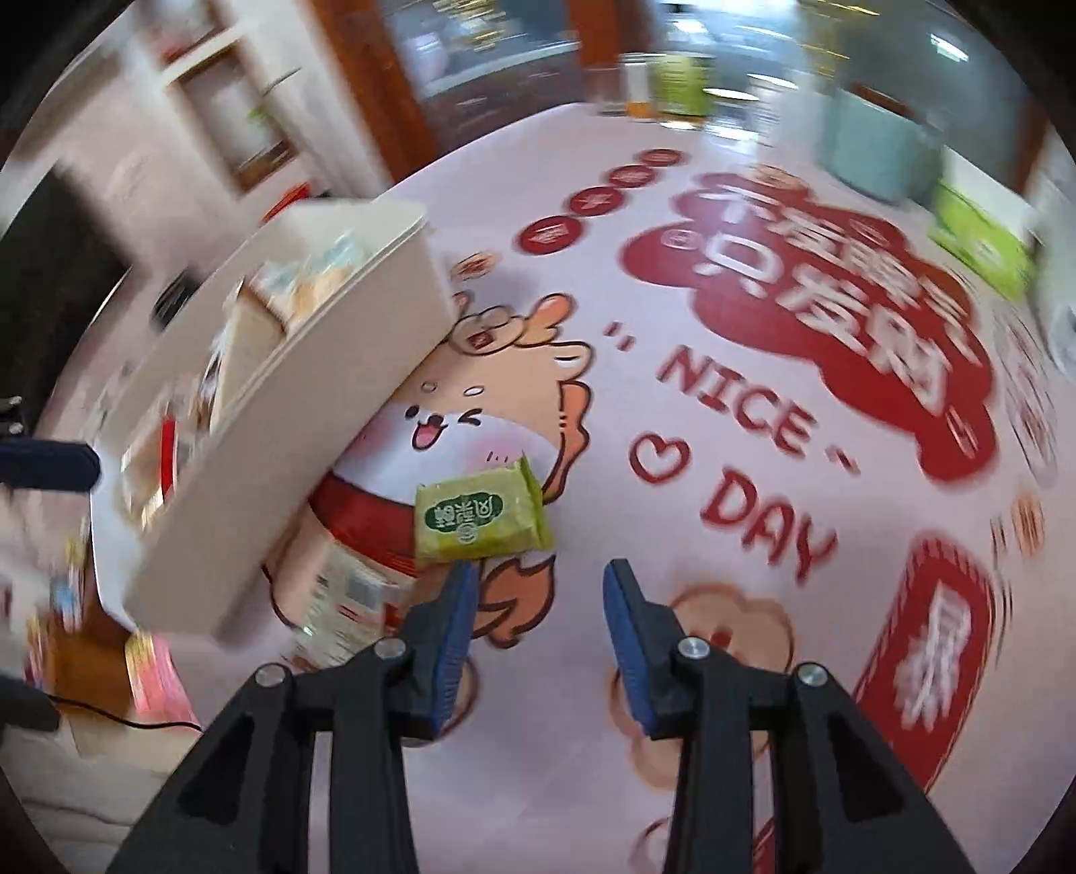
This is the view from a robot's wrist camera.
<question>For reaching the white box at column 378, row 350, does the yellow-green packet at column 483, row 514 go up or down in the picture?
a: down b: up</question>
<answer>b</answer>
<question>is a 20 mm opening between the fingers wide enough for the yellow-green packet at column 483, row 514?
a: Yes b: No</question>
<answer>b</answer>
